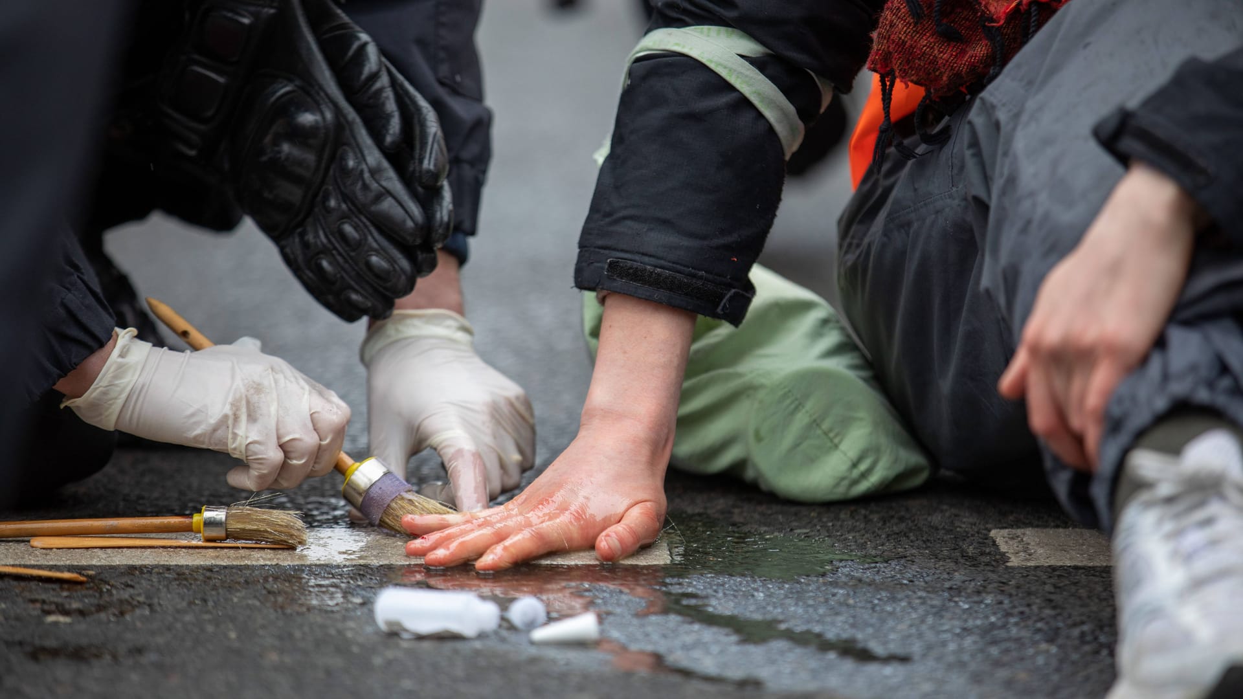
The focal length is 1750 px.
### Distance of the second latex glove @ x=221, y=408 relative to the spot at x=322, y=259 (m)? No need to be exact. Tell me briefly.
It comes to 0.2 m.

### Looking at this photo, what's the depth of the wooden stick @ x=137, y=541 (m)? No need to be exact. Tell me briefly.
It's roughly 1.2 m from the lens.

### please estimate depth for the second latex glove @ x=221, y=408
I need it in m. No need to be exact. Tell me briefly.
About 1.2 m.

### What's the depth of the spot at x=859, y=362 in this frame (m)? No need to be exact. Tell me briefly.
The camera is 1.4 m from the spot at x=859, y=362.

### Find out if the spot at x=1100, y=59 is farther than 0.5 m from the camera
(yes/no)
yes

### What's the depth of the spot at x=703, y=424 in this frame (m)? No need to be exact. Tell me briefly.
Looks like 1.4 m.

